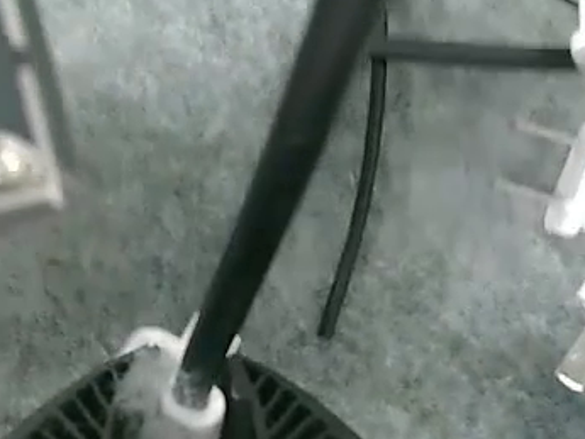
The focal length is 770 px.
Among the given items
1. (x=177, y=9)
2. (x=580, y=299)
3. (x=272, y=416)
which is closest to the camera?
(x=272, y=416)

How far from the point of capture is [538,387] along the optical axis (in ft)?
0.572

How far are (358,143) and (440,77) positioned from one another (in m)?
0.024

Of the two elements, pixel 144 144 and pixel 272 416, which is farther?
pixel 144 144

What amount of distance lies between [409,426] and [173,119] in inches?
3.67

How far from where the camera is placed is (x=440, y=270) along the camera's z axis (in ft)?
0.593

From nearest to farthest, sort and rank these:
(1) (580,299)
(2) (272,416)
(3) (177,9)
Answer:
(2) (272,416) → (1) (580,299) → (3) (177,9)

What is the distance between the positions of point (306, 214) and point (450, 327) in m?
0.042

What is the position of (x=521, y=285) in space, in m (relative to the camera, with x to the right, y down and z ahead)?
(0.051, 0.015, 0.178)

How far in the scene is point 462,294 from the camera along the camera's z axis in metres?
0.179

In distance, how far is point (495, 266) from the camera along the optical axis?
0.588 feet

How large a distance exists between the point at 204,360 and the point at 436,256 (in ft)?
0.283

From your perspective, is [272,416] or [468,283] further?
[468,283]

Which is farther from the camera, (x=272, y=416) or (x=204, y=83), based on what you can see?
(x=204, y=83)

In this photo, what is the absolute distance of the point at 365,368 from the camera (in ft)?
0.587

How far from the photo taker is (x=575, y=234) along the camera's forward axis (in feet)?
0.585

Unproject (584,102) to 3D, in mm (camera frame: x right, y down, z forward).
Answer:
(65, -26, 182)

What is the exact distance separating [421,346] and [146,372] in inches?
3.24

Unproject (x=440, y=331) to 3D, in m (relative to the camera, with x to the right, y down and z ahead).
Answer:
(0.033, 0.025, 0.179)

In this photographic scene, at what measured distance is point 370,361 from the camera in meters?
0.179

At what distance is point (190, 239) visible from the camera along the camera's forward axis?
7.43 inches

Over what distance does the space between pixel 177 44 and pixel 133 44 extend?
12mm

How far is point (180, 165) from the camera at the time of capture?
192 mm
